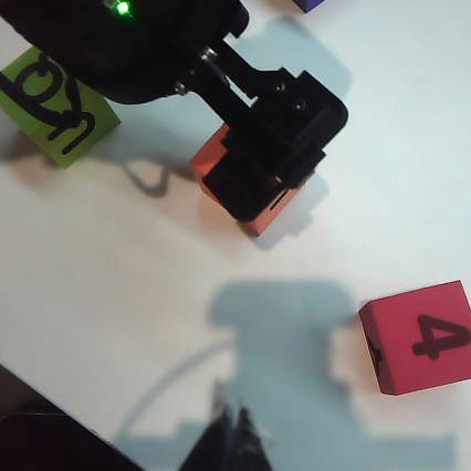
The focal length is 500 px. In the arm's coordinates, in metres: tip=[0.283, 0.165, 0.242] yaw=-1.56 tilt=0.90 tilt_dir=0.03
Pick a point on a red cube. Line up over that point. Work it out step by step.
Red cube: at (425, 344)
Spot straight below the gripper: (274, 410)
Error right in the image ≈ 0.079 m
Error up in the image ≈ 0.034 m
Image right, in the arm's axes = (cos(yaw), sin(yaw)) = (cos(-1.56), sin(-1.56)) = (0.011, -1.000)
Image up, in the arm's axes = (-sin(yaw), cos(yaw)) = (1.000, 0.011)
Move = error right × image right + error up × image up = 0.079 × (0.011, -1.000) + 0.034 × (1.000, 0.011) = (0.035, -0.079) m
New position = tip + move = (0.283, 0.165) + (0.035, -0.079) = (0.318, 0.086) m
Distance to move = √(0.035² + (-0.079)²) = 0.086 m
Lined up already (within 0.02 m)? 0.086 ≥ 0.02, so no
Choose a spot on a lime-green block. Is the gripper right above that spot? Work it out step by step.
Lime-green block: at (37, 75)
Spot straight below the gripper: (274, 410)
Error right in the image ≈ -0.151 m
Error up in the image ≈ 0.193 m
Image right, in the arm's axes = (cos(yaw), sin(yaw)) = (cos(-1.56), sin(-1.56)) = (0.011, -1.000)
Image up, in the arm's axes = (-sin(yaw), cos(yaw)) = (1.000, 0.011)
Move = error right × image right + error up × image up = -0.151 × (0.011, -1.000) + 0.193 × (1.000, 0.011) = (0.191, 0.153) m
New position = tip + move = (0.283, 0.165) + (0.191, 0.153) = (0.474, 0.318) m
Distance to move = √(0.191² + 0.153²) = 0.245 m
Lined up (within 0.02 m)? 0.245 ≥ 0.02, so no
